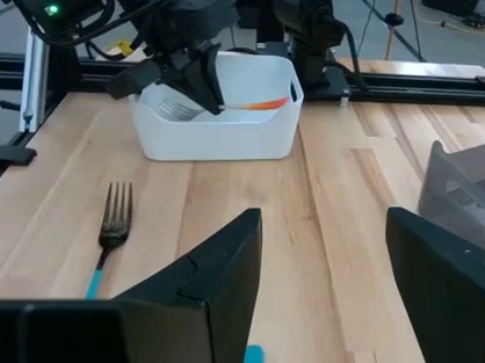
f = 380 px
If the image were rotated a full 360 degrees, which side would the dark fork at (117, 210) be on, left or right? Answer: left
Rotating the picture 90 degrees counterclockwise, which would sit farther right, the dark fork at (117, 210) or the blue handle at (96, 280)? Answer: the blue handle
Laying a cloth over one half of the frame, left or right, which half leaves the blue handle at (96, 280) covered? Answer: left
